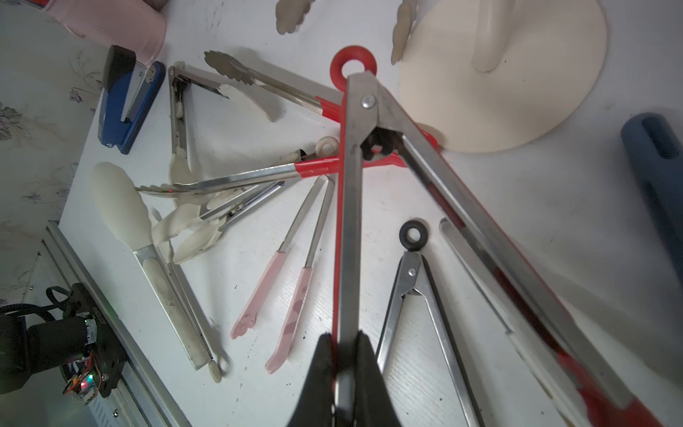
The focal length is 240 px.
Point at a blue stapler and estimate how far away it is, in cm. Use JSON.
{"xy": [131, 82], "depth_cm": 37.1}
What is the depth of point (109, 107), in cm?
36.8
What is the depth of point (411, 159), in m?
0.104
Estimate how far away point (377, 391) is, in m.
0.066
